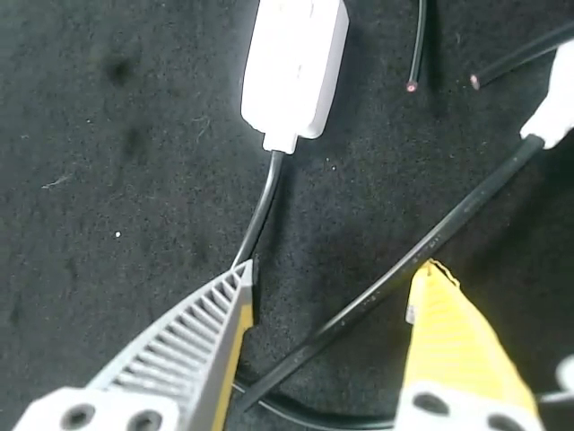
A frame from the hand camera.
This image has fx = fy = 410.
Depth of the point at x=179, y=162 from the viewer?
17.2 cm.
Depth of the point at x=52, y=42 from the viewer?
20.7 cm.
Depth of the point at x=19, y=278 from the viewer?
19.1 cm.
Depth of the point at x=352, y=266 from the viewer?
14.2 cm.
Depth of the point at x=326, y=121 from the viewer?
15.3 cm.
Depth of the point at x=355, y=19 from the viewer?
15.5 cm.
